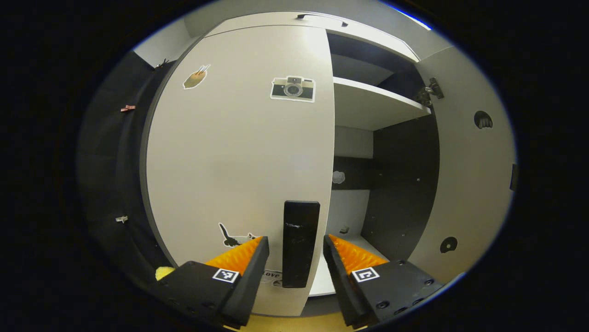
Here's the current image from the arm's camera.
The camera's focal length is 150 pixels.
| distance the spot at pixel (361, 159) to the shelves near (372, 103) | 24.8 cm |
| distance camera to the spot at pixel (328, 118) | 14.7 cm |
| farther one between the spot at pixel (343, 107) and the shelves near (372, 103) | The spot at pixel (343, 107) |
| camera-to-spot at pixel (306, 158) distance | 14.6 cm |
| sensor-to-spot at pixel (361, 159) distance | 44.2 cm |
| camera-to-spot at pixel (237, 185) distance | 14.2 cm |
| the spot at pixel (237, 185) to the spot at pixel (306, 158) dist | 7.8 cm |
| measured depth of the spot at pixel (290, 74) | 14.1 cm |
